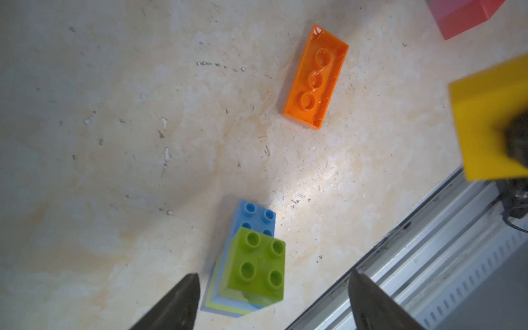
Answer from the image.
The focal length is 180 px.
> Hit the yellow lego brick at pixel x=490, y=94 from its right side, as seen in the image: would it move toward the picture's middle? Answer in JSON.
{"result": "yes"}
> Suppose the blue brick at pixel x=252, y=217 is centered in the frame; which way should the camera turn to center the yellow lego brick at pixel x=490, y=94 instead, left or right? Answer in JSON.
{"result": "right"}
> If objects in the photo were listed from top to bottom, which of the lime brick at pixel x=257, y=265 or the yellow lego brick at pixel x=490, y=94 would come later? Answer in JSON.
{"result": "the lime brick"}
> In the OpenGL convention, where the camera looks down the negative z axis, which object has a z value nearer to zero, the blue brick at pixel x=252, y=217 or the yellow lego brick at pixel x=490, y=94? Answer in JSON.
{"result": "the yellow lego brick"}
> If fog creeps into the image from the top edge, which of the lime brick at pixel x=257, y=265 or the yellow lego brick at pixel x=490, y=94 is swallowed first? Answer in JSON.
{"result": "the yellow lego brick"}
